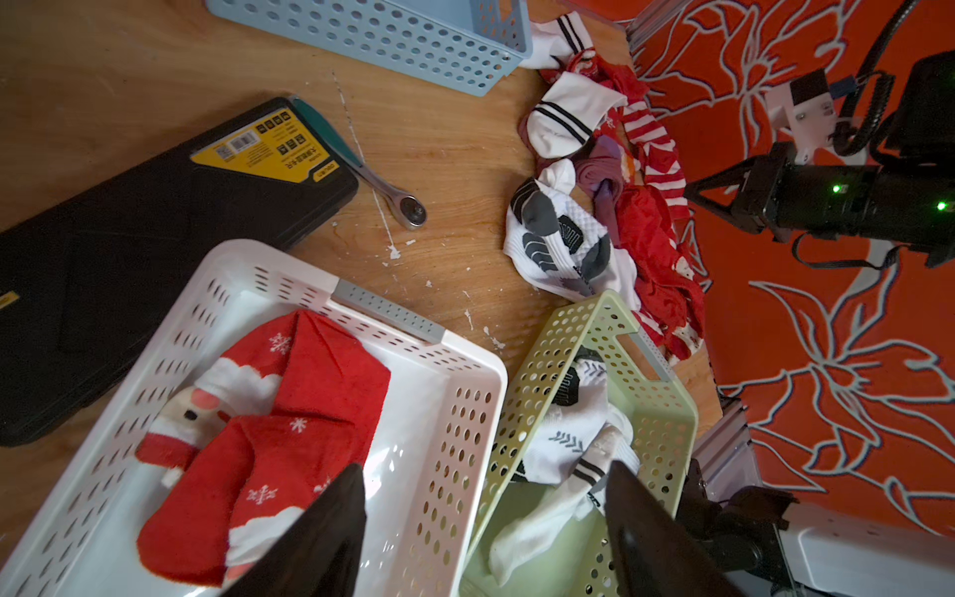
For the slowest grab of the green basket at pixel 644,403, should the gripper parked at the right or left edge of the picture be used? Answer: Left
Which edge of the photo, right or left, is the green basket at pixel 644,403 nearer to? Answer: Right
